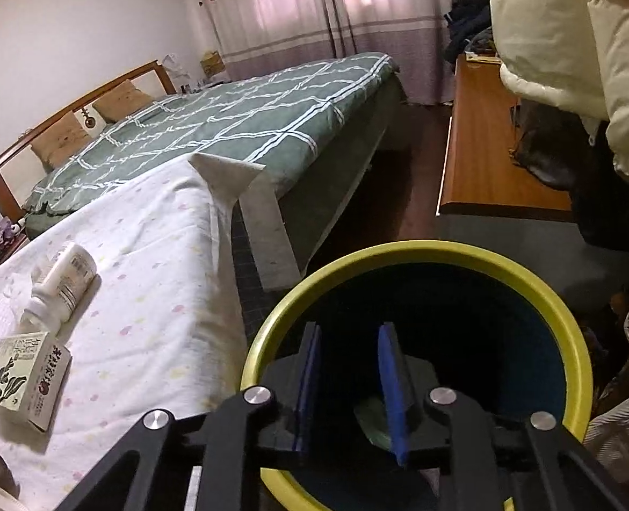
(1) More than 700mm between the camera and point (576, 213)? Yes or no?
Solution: No
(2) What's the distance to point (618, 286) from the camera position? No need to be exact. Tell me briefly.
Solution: The camera is 436mm from point (618, 286).
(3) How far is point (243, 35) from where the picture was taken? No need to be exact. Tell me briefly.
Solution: Depth: 2749mm.
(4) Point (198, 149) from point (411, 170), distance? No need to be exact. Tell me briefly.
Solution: About 1260mm, straight-line.
